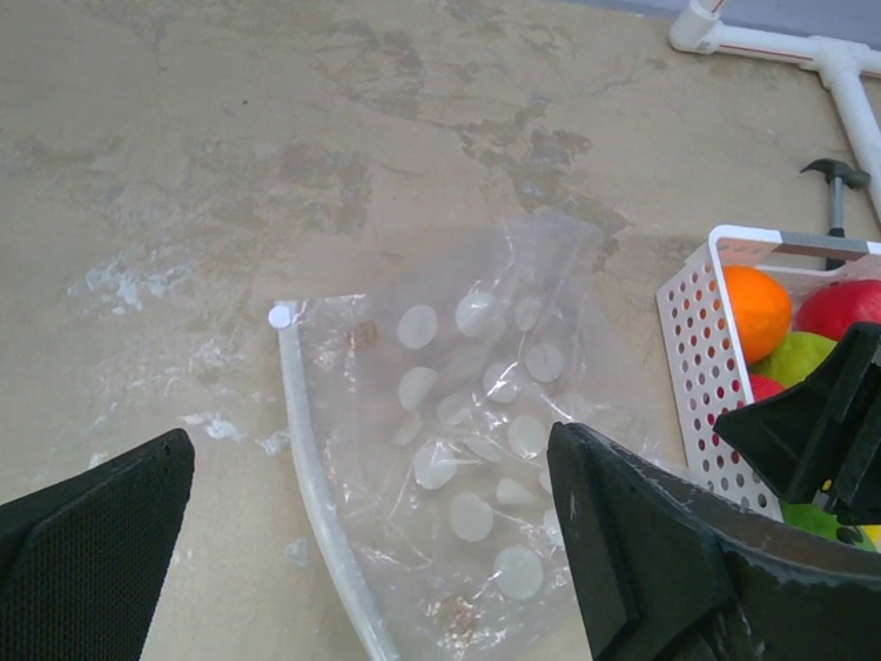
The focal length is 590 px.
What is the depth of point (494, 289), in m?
0.364
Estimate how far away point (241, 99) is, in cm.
47.7
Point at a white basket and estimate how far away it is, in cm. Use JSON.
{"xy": [708, 365], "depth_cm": 41.9}
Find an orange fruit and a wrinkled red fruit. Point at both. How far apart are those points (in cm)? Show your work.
Orange fruit: pixel (760, 302), depth ≈ 41.4 cm
Wrinkled red fruit: pixel (854, 302), depth ≈ 45.0 cm
Gap across the image ≈ 9.5 cm
Depth gap = 45.0 − 41.4 = 3.6 cm
Total distance = √(gap across the image² + depth gap²) = √(9.5² + 3.6²) = 10.2 cm
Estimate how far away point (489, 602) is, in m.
0.375
